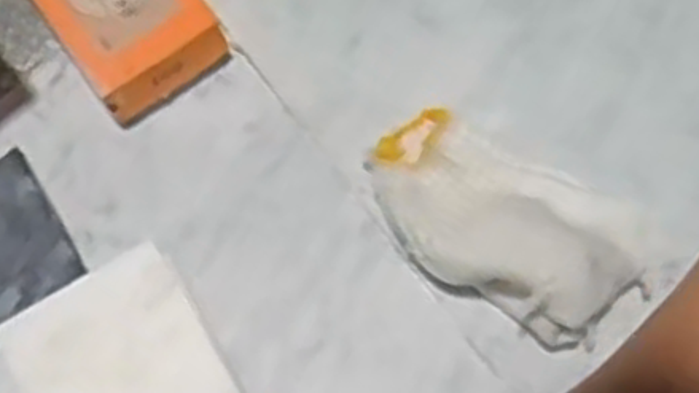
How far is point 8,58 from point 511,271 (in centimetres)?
24.9

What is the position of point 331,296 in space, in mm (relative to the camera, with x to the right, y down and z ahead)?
(-7, 43, 467)

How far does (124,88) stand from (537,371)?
21.3 centimetres

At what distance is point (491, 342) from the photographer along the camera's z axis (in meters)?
0.468

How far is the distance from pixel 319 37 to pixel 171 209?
0.104 metres

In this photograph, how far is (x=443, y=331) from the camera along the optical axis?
0.468 meters

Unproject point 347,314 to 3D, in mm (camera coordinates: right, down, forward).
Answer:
(-1, 50, 466)

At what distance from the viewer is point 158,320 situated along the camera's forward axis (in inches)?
17.47

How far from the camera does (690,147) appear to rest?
49.7 centimetres

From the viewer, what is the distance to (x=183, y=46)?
0.458m

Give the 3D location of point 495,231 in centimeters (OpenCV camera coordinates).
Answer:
(6.1, 1.4, 45.0)

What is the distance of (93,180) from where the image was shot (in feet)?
1.570

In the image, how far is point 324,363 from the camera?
46.2cm

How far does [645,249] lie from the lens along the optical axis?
1.570ft

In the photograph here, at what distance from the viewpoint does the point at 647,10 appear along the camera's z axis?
1.665 feet

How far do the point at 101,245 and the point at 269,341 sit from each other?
3.33 inches

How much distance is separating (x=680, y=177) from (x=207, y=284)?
0.217 m

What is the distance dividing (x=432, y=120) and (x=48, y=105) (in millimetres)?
172
